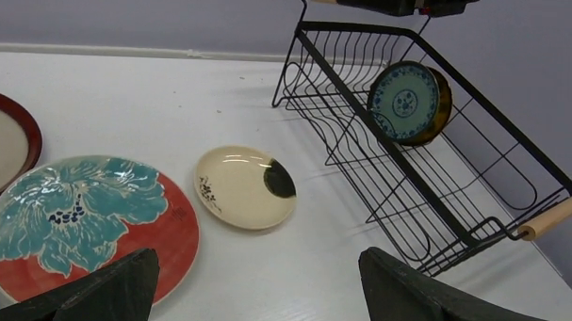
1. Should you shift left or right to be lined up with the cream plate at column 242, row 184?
Left, I think.
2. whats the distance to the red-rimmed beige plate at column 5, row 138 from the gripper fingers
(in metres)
Distance is 0.443 metres.
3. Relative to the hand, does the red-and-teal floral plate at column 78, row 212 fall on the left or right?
That's left.
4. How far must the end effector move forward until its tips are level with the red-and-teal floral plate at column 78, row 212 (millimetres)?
183 millimetres forward.
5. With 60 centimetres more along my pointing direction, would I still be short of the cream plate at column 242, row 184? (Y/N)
N
